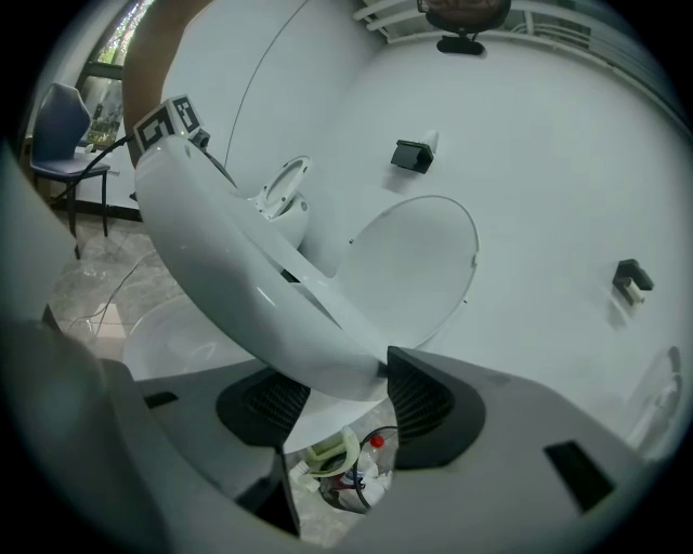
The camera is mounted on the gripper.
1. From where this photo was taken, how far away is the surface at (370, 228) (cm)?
51
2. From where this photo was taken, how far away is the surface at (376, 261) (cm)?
48
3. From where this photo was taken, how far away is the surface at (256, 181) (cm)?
125
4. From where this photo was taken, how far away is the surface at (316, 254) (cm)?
112
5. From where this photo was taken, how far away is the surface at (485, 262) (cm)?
52
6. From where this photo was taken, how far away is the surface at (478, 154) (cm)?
53
